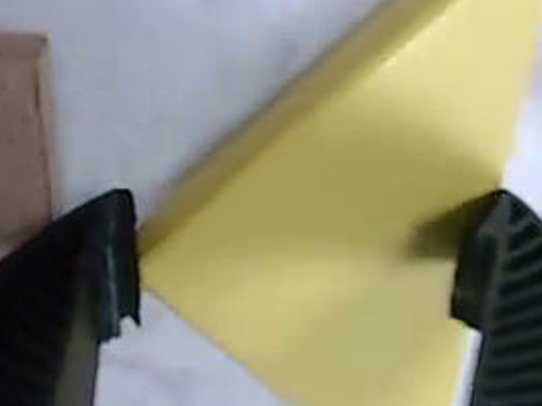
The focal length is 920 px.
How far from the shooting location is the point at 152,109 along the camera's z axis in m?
0.126

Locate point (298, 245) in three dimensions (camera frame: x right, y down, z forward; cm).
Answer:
(0.4, 0.6, 12.4)

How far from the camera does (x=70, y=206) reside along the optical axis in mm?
134

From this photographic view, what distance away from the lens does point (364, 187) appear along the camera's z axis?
0.395 ft

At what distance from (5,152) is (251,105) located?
0.109ft

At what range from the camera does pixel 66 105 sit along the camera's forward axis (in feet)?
0.413

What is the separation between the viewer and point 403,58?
0.370 ft

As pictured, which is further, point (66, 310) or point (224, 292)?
point (224, 292)

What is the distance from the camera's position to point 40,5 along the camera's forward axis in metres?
0.118

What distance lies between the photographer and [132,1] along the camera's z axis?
0.118m

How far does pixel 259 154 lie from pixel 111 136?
0.024 m

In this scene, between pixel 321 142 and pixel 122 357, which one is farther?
pixel 122 357

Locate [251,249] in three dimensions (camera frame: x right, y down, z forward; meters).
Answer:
(-0.003, 0.006, 0.124)

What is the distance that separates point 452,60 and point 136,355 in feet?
0.226

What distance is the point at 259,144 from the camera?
119 millimetres

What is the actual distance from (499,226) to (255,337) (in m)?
0.038

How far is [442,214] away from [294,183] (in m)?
0.021

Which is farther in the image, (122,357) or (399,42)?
(122,357)

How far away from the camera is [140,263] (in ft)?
0.409

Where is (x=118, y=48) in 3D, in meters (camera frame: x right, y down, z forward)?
(-0.020, -0.021, 0.121)
